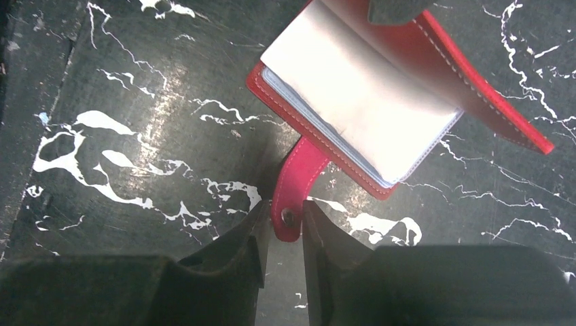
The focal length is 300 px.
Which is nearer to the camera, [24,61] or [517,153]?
[24,61]

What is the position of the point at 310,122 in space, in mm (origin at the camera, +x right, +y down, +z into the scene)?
(11, -23, 155)

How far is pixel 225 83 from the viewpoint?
0.496 ft

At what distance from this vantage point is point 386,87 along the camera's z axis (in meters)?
0.142

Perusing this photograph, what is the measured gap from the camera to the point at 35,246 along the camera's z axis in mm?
149

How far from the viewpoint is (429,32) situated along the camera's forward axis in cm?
9.2

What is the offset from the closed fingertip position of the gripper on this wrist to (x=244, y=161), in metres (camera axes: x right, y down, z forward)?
(-0.022, -0.021, 0.010)

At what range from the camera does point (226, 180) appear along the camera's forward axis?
0.524 feet

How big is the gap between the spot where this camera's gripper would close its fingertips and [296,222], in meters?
0.019

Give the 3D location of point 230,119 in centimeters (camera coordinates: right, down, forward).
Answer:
(-3.0, -2.5, 15.5)

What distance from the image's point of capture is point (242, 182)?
0.529 feet

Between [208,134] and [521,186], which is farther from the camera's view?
[521,186]

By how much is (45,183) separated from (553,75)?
296 mm

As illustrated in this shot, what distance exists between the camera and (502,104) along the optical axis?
0.307 ft

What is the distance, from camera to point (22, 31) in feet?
0.457

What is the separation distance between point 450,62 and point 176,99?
12.1 centimetres

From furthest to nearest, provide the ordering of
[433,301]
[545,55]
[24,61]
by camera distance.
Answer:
[545,55], [24,61], [433,301]

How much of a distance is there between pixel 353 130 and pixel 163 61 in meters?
0.100

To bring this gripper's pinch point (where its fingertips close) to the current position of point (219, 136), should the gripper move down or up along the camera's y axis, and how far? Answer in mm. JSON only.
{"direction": "up", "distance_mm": 35}

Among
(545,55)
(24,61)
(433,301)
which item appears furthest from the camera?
(545,55)

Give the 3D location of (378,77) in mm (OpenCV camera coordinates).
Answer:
(43, -42, 141)

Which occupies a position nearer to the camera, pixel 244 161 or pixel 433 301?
pixel 433 301

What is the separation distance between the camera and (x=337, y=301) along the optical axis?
73mm

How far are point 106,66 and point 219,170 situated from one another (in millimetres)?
74

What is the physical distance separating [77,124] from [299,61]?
11.3 centimetres

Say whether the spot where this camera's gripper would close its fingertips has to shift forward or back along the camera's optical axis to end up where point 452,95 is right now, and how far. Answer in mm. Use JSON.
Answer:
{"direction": "back", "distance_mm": 42}
